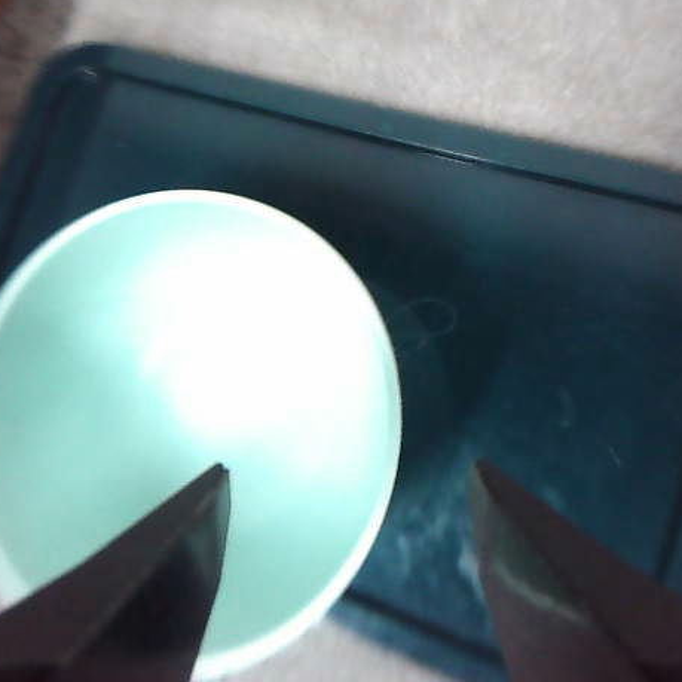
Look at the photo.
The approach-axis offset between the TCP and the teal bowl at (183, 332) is 10.9 cm.
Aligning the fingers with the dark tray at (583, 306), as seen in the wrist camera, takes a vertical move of 0.2 cm up.
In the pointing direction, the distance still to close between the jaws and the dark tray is 9.1 cm.
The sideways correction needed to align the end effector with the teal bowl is 5.7 cm left.
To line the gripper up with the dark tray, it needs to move 7.2 cm right.
